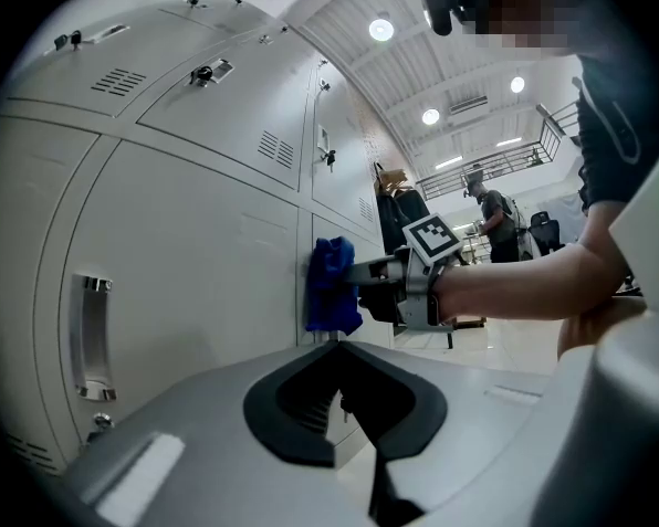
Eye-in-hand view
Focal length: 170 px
Less than 3 metres from the camera: is that where the spot at (400, 153) is? Yes or no? Answer: No
distance from camera to the cloth near (334, 285), in metres? Answer: 0.244
Which has more distance from the camera: the spot at (307, 322) or the spot at (337, 145)? Answer: spot at (337, 145)
Which is closest to the camera between the spot at (247, 327) and the spot at (445, 123)? Answer: spot at (247, 327)
what is distance of the spot at (260, 246) to the camera
Report lengths in metres. Answer: 0.205
What depth would a depth sensor at the camera report for the spot at (250, 256), in metres? Answer: 0.193
Tell me how far it is between the spot at (260, 246) and the cloth near (334, 285). Report lengths in metres. Answer: 0.116
Distance between the spot at (247, 327) and the spot at (307, 322) please
Report lengths in metres. Answer: 0.089
